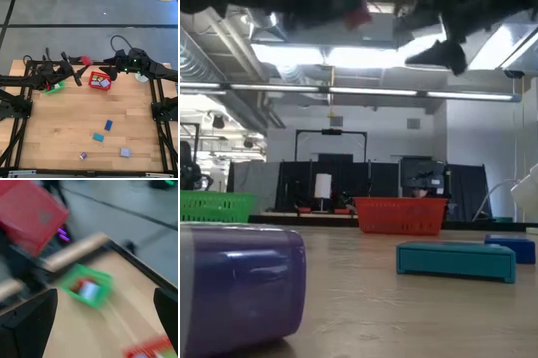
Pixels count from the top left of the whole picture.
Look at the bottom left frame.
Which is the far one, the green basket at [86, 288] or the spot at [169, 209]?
spot at [169, 209]
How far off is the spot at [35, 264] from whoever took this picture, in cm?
63.2
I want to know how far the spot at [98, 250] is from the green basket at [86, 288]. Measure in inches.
9.1
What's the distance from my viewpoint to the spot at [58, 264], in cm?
74.3
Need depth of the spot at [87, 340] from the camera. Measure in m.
0.428
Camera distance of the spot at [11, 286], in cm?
74.8
